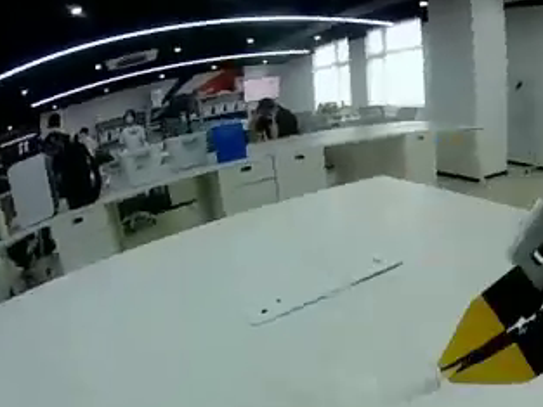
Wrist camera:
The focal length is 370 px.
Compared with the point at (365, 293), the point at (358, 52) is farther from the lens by 521.7 cm.
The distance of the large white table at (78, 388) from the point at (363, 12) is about 578.5 cm.
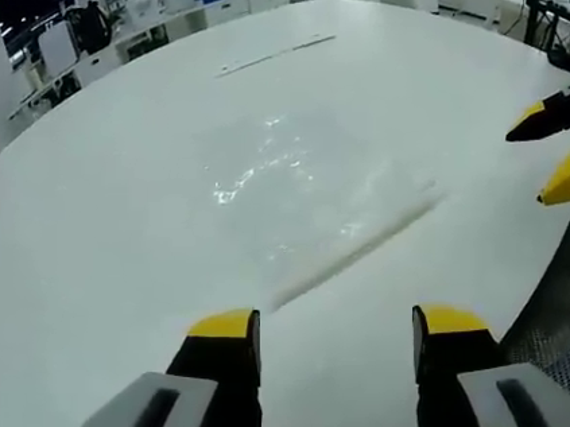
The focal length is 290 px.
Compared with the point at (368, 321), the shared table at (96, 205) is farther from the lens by 14.2 cm.
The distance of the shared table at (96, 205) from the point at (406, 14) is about 96.9 cm.
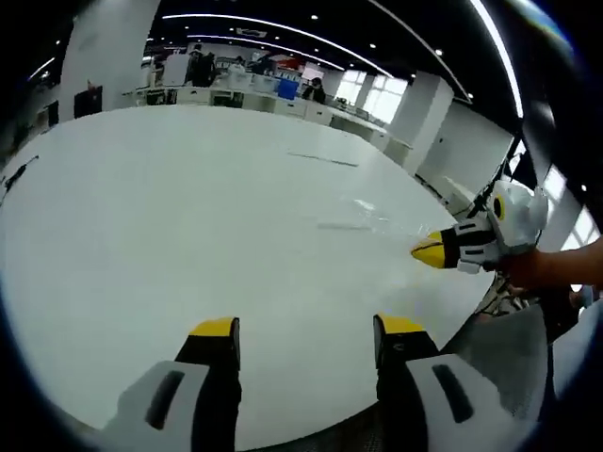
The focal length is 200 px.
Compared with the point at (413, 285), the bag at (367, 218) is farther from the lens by 11.5 cm.
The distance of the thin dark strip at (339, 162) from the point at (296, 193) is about 32.2 cm.
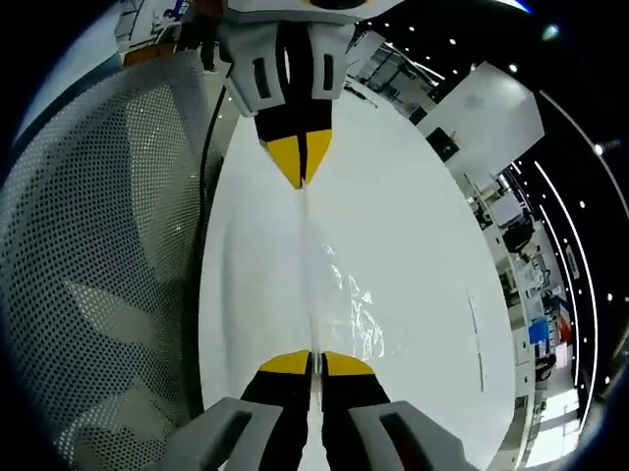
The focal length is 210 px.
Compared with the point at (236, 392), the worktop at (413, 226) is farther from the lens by 27.2 cm.
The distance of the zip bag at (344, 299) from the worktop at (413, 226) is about 27.1 cm.
